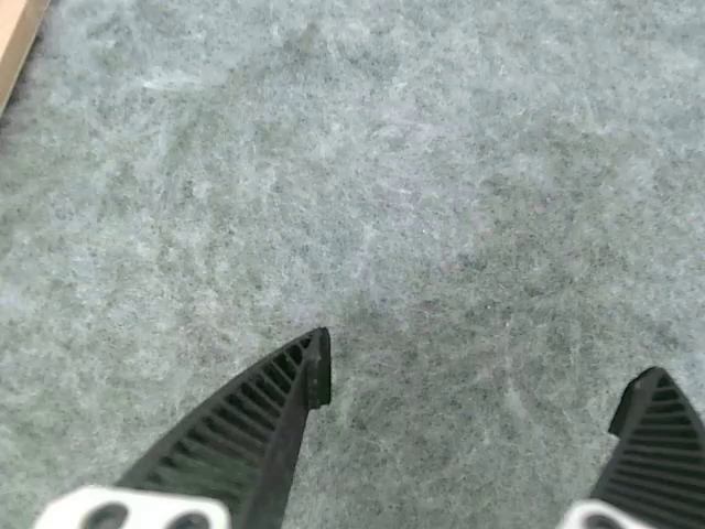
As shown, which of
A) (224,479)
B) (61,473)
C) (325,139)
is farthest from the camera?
(325,139)

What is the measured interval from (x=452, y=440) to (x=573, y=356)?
0.05 m

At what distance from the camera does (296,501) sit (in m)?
0.14

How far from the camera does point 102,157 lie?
0.501 feet

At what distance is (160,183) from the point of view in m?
0.15

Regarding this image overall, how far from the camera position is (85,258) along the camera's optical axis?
0.15 m

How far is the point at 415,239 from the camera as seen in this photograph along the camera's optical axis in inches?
6.26

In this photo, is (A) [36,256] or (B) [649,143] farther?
(B) [649,143]

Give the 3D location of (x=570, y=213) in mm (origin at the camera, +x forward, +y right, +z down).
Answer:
(168, 70, -17)

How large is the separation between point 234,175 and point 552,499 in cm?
13.7

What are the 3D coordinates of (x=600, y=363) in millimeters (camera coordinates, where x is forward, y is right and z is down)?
(158, 75, 31)

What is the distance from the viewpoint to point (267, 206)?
15.5 centimetres

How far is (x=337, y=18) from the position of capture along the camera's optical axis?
0.17m

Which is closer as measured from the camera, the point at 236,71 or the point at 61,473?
the point at 61,473

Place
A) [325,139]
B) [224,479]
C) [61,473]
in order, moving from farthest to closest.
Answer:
[325,139] → [61,473] → [224,479]

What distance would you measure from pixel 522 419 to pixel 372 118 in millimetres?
107

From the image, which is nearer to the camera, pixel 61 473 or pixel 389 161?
pixel 61 473

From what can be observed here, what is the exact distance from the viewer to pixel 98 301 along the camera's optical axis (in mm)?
144

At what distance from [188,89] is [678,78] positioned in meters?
0.17

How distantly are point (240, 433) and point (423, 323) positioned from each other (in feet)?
0.25

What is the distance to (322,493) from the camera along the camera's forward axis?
0.14 m

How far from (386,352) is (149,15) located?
5.26 inches

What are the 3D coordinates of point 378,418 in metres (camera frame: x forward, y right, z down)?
(0.146, 0.005, 0.045)
